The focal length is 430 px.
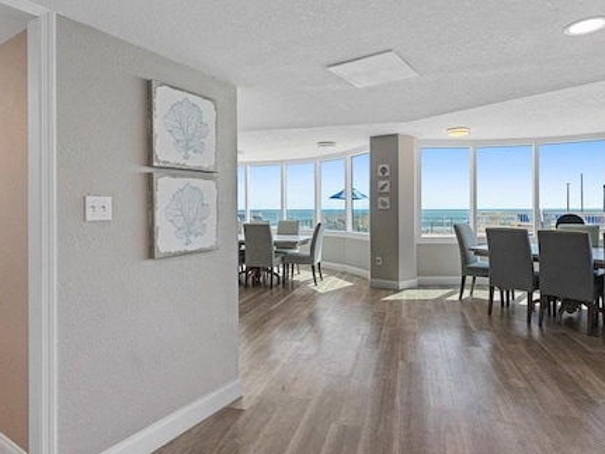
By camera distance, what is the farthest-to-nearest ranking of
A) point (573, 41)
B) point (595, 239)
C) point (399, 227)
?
1. point (399, 227)
2. point (595, 239)
3. point (573, 41)

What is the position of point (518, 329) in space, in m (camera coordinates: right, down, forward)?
(2.15, 1.02, 4.20)

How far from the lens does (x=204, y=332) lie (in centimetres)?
257

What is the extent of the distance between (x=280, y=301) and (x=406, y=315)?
66.4 inches

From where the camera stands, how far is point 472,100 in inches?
124

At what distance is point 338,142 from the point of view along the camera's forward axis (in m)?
7.18

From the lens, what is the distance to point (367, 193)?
7.54m

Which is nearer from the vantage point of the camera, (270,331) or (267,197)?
(270,331)

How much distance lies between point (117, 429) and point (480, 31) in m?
2.52

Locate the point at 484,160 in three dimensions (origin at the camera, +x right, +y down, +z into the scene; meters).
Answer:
(3.00, -1.09, 6.92)

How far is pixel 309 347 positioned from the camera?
3.78 metres

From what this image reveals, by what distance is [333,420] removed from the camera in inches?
96.9

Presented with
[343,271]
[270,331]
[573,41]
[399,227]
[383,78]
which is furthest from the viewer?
[343,271]

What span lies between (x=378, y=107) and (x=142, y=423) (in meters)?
2.62

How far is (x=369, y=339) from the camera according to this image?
3.98 metres

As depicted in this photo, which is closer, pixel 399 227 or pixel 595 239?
pixel 595 239

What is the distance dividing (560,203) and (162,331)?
6.50 meters

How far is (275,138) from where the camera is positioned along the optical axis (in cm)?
664

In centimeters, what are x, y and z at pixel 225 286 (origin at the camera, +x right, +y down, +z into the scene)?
(-48, 37, 273)

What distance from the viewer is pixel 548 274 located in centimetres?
430

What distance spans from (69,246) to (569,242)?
13.9 feet

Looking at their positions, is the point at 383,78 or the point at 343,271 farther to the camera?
the point at 343,271

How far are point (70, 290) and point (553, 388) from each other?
293 cm
